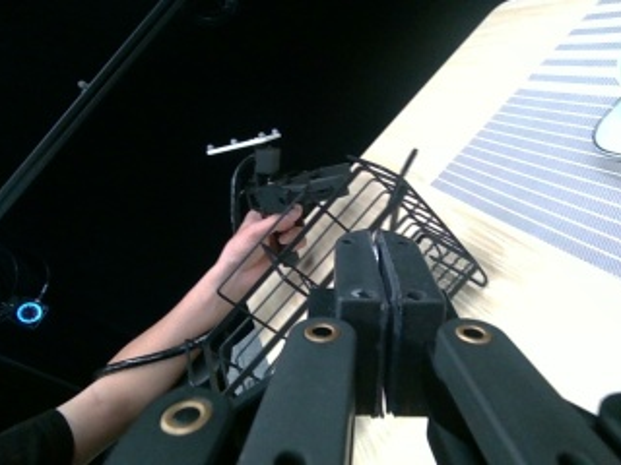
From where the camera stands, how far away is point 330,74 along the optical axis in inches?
46.70

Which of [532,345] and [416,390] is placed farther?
[532,345]

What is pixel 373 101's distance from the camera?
125.4cm

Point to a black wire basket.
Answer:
(424, 227)

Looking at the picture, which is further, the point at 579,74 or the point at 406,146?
the point at 406,146

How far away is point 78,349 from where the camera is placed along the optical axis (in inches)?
49.10

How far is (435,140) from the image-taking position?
20.87 inches

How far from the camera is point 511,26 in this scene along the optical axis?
22.14 inches

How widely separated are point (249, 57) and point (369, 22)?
13.95 inches

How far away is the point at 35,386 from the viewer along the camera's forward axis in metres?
1.107

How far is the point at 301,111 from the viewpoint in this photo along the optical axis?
1200mm

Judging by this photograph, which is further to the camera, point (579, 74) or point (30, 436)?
point (30, 436)

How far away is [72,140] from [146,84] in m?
0.221

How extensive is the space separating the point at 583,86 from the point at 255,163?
0.357m

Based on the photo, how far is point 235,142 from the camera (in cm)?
51.2

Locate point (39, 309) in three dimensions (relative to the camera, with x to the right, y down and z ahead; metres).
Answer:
(-0.722, 0.205, 1.156)

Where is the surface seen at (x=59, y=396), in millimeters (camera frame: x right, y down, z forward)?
(-661, 433, 1137)

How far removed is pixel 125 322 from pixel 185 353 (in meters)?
0.873
